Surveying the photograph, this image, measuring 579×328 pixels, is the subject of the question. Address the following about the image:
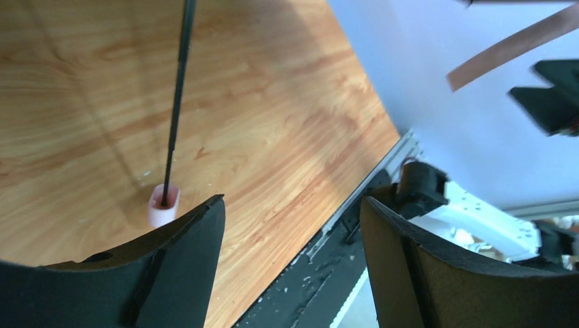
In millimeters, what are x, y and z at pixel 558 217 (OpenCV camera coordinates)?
(601, 115, 665)

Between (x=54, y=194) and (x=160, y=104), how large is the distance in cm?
15.5

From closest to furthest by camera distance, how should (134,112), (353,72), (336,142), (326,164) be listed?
(134,112), (326,164), (336,142), (353,72)

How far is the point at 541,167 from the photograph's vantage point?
2.163ft

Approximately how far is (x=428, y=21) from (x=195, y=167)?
607mm

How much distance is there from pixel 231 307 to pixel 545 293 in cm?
37.8

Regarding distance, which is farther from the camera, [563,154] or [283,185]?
[563,154]

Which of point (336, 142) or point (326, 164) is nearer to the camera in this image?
point (326, 164)

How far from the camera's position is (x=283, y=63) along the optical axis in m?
0.55

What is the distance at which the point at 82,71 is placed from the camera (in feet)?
1.08

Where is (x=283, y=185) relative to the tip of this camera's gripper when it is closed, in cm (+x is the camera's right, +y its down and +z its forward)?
(-1.8, 1.2, 32.3)

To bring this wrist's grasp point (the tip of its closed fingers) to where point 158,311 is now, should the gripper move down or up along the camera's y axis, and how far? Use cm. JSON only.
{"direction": "down", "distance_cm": 2.0}

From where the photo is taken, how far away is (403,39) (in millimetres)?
708

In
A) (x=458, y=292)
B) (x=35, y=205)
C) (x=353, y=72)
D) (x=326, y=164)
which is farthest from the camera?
(x=353, y=72)

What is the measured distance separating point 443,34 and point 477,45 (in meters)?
0.07

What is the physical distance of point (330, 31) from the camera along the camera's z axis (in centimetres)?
68.7

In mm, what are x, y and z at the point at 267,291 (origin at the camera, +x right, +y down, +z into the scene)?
(-37, 171, 404)

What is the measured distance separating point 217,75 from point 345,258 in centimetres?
36.8

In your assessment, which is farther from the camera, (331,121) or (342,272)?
(331,121)

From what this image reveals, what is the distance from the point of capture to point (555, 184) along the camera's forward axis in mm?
658

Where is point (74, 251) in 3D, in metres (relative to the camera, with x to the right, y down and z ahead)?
(-0.214, 0.082, 0.283)

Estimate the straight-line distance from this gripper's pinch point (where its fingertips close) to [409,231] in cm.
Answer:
6.4

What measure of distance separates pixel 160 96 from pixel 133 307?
1.205ft

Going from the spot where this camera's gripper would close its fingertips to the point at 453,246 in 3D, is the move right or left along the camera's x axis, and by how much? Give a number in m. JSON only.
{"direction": "right", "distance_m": 0.049}

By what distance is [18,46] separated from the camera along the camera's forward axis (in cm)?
29.8

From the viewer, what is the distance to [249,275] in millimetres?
395

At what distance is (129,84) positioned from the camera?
1.180ft
